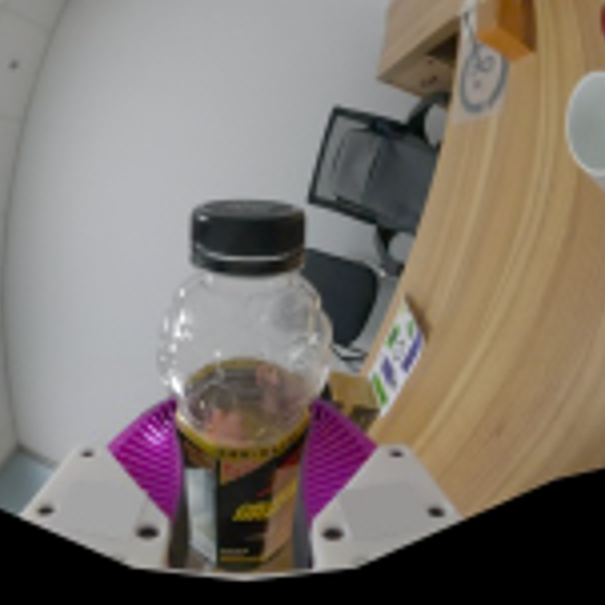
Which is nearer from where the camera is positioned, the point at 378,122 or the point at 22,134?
the point at 378,122

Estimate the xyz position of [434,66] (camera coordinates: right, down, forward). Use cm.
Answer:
(45.9, -72.0, 86.5)

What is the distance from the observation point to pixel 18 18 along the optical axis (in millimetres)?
836

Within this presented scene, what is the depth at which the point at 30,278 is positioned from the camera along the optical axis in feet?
5.521

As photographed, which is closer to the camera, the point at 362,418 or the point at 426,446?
the point at 426,446

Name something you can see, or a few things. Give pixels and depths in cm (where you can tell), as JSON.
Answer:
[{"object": "black office chair", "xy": [378, 170], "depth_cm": 113.2}, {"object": "black screw cap", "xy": [246, 238]}, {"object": "curved light wooden tabletop", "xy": [510, 218], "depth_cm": 38.0}]

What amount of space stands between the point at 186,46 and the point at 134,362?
5.956ft

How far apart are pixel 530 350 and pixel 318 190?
1.169 meters

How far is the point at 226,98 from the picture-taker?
4.841 ft

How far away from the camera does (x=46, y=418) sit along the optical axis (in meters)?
2.033

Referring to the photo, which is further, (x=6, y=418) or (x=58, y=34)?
(x=6, y=418)

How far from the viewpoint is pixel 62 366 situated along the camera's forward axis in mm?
1885

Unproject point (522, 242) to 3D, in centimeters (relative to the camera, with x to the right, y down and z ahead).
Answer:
(26.8, -6.1, 35.2)

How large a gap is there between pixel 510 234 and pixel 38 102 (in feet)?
7.522

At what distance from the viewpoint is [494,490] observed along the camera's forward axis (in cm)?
27.8

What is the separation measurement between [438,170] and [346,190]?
626 mm

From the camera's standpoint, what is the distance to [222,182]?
1.614 m

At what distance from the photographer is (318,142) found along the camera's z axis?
1.583 metres
